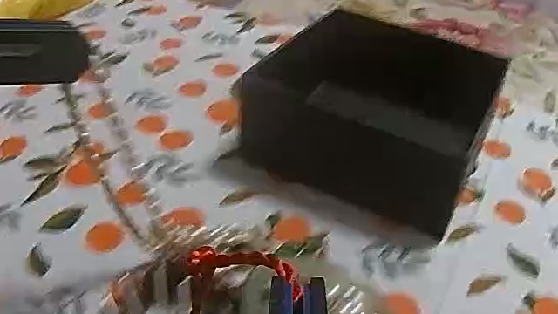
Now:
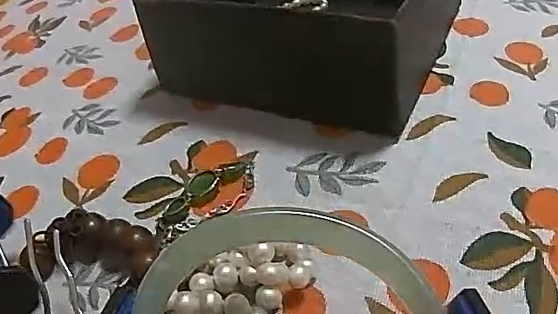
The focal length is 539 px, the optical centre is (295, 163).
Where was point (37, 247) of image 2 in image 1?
[137, 284]
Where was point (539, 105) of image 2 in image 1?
[547, 227]
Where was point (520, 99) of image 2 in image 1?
[533, 220]
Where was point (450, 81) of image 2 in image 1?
[480, 196]
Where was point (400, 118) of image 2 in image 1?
[443, 223]
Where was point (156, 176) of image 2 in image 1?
[241, 238]
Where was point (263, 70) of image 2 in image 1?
[344, 166]
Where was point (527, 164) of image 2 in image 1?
[535, 275]
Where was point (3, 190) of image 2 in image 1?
[85, 222]
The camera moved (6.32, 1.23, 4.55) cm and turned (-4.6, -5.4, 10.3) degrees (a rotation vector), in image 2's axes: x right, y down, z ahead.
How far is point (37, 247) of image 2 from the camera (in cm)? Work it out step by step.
Same point in image 1: (137, 284)
Lens distortion: too large to triangulate
Estimated depth: about 19.4 cm
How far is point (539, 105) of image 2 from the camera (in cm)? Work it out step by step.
Same point in image 1: (547, 227)
Lens distortion: too large to triangulate
Estimated depth: about 22.7 cm
